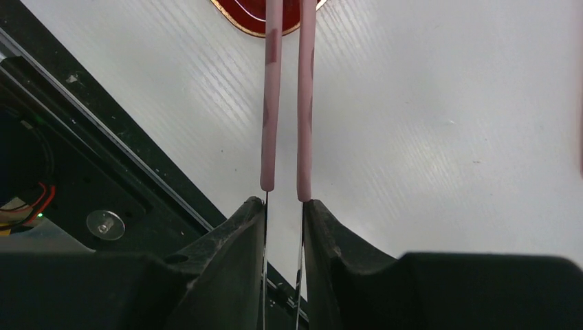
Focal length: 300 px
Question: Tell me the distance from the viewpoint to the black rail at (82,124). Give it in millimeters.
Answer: About 214 millimeters

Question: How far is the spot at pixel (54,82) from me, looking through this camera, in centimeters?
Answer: About 21.1 centimeters

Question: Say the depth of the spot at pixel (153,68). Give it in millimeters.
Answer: About 195 millimeters

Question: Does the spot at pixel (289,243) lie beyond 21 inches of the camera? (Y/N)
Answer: N

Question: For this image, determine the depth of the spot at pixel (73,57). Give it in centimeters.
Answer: About 20.3 centimeters

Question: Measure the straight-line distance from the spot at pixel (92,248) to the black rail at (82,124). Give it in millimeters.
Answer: About 109 millimeters

